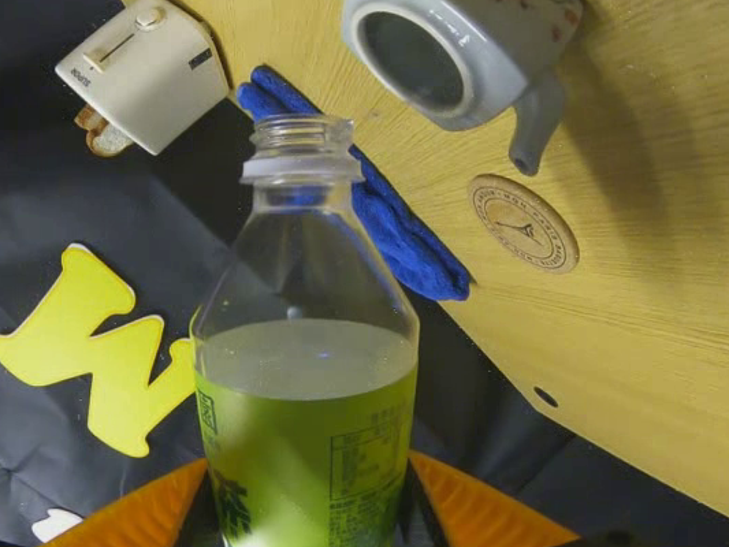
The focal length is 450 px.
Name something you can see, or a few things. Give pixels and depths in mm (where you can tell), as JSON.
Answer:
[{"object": "white flowered teapot", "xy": [460, 33], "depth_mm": 111}, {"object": "round coaster", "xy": [521, 222], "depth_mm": 323}, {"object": "clear water bottle", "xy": [307, 423]}]

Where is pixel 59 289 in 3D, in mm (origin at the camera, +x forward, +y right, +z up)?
(567, -477, -27)

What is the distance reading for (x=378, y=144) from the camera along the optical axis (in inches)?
15.30

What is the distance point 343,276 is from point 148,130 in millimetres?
483

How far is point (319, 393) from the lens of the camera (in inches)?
3.34

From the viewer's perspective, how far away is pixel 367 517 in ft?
0.314

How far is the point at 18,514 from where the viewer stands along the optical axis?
604 millimetres

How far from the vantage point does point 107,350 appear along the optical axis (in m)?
0.600

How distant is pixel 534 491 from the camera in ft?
2.432

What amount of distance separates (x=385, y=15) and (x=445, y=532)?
16.9 centimetres

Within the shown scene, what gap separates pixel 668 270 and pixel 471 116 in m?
0.181

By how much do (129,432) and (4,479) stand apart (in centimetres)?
40.5

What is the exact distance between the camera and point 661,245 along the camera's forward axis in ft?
0.704

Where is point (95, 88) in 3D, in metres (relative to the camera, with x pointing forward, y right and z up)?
(0.342, -0.263, 0.218)

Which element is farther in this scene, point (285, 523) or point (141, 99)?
point (141, 99)

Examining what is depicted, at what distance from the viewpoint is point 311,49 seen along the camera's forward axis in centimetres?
30.9

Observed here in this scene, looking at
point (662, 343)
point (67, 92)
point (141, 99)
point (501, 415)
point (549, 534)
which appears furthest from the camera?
point (501, 415)

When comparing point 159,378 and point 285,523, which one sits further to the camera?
point 159,378
